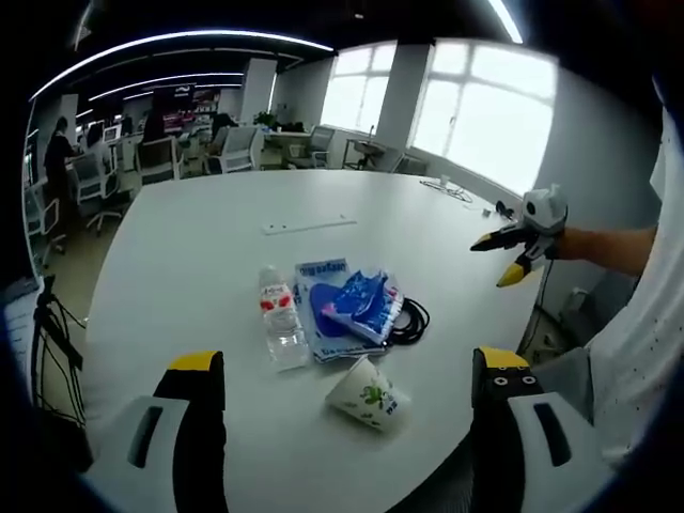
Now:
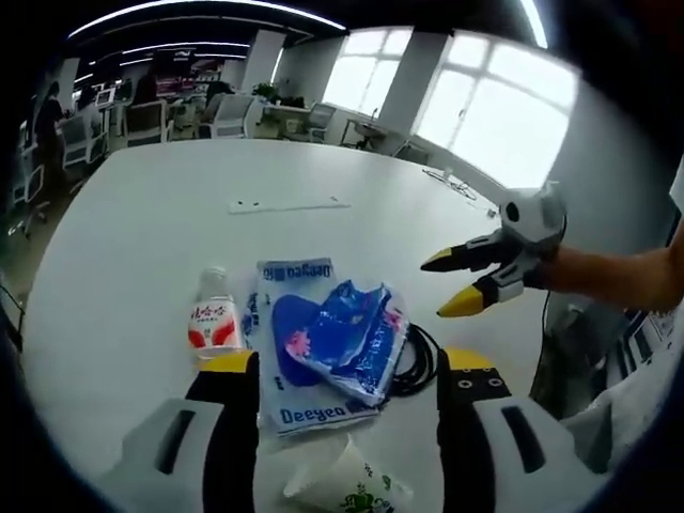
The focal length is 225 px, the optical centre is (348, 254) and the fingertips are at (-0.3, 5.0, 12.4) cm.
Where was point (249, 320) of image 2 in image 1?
[295, 300]
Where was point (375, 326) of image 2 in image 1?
[378, 296]
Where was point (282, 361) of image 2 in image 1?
[319, 323]
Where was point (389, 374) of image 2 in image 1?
[389, 326]
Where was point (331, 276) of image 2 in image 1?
[346, 270]
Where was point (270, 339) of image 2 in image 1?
[310, 310]
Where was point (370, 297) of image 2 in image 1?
[373, 280]
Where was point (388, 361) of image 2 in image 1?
[388, 318]
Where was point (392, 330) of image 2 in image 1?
[391, 300]
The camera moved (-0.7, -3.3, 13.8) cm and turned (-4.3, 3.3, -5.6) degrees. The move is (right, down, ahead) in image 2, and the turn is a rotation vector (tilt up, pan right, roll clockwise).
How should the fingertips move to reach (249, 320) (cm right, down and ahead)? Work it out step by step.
In image 1: (295, 300)
Lens distortion: too large to triangulate
Depth ~ 22.4 cm
Right of the camera ~ -10.9 cm
Down from the camera ~ 7.2 cm
Offset = (right, down, depth) - fingertips = (-10.9, 7.2, 22.4) - (-0.3, 5.0, 12.4) = (-10.6, 2.2, 10.0) cm
If I closed now, would that point be between the fingertips? no
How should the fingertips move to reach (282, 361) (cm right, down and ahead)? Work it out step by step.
In image 1: (319, 323)
Lens distortion: too large to triangulate
Depth ~ 19.9 cm
Right of the camera ~ -6.5 cm
Down from the camera ~ 10.7 cm
Offset = (right, down, depth) - fingertips = (-6.5, 10.7, 19.9) - (-0.3, 5.0, 12.4) = (-6.2, 5.7, 7.5) cm
If I closed now, would that point be between the fingertips? no
